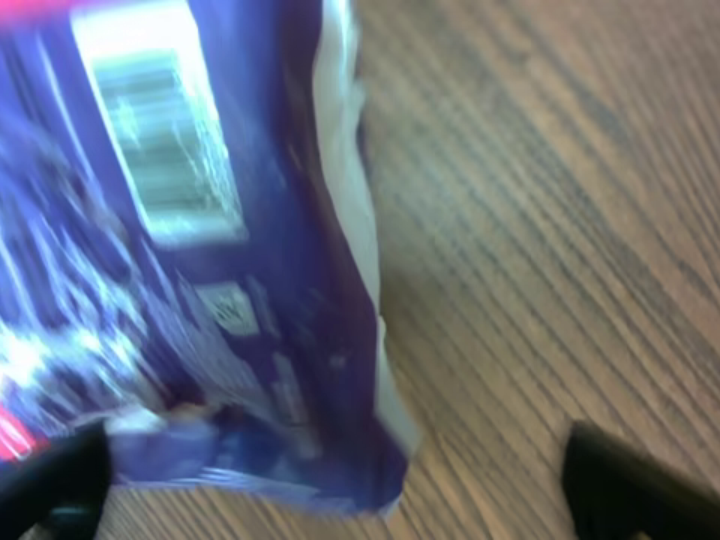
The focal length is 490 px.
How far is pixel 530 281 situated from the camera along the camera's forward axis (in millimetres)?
189

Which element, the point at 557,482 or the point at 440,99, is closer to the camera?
the point at 440,99

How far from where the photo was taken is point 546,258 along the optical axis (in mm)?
189

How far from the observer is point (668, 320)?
7.76 inches

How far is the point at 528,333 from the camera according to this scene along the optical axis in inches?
7.58

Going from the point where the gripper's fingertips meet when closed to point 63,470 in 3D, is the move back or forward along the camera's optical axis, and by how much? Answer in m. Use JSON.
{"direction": "back", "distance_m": 0.018}

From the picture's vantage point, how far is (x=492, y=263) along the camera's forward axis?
0.614 ft

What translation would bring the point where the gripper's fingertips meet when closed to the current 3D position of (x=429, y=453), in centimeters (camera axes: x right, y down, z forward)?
(3.3, 3.9, 10.2)

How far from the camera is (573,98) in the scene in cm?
18.1

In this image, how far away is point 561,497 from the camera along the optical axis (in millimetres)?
204

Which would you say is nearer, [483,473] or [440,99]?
[440,99]

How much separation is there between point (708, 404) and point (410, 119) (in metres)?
0.167

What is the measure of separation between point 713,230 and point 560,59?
8.9 cm

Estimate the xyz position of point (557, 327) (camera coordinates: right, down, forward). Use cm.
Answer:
(7.6, 2.2, 19.3)

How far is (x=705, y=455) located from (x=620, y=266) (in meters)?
0.090

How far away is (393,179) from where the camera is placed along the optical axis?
179 millimetres

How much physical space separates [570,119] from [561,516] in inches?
6.30

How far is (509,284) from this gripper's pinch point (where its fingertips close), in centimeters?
11.6

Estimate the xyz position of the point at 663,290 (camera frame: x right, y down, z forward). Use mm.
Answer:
(118, 8, 195)

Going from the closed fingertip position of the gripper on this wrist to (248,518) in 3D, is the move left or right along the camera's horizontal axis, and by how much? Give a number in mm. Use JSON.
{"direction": "left", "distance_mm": 40}

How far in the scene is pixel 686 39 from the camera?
0.594 ft

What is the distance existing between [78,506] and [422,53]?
165 mm

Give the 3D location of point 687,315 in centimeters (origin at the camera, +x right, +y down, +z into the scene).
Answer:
(12.9, 1.8, 19.8)

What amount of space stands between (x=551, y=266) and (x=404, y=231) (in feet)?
0.192
